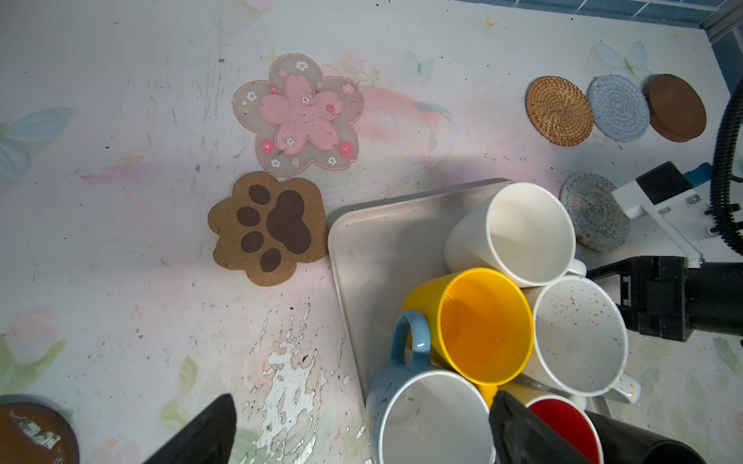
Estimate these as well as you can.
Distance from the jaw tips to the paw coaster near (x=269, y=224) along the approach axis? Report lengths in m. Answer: 0.20 metres
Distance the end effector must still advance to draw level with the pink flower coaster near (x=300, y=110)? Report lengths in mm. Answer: 292 millimetres
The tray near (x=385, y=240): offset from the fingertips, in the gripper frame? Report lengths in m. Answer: right: 0.03 metres, then down: 0.04 metres, then forward: 0.21 metres
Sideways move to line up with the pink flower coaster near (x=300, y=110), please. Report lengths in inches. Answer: left: 3 inches
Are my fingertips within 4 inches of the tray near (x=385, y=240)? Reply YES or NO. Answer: NO
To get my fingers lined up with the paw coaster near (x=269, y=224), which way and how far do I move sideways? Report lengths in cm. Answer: left: 10 centimetres
